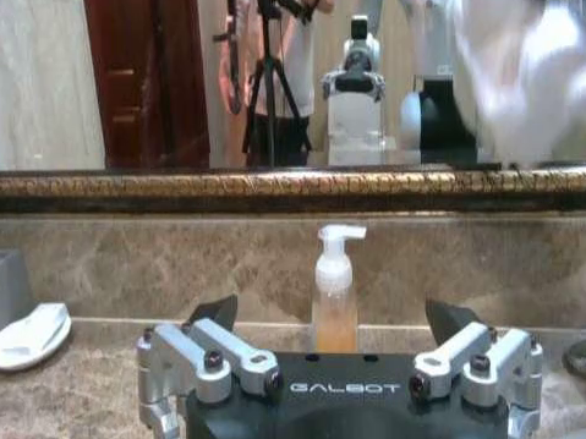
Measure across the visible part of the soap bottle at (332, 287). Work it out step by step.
True size ≈ 4.4 cm
Edge pixels: (314, 286), (353, 289)
Size in the image = sqrt((353 - 314)^2 + (289 - 286)^2) = 39 px
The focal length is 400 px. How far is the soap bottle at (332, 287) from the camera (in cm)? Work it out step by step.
Depth = focal length * true size / size in the image = 400 * 4.4 / 39 = 45.1 cm
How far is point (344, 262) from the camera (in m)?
0.442
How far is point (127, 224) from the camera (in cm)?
56.2
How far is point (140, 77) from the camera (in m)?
1.845
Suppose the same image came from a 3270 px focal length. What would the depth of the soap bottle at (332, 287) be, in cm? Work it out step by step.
Depth = focal length * true size / size in the image = 3270 * 4.4 / 39 = 368.9 cm
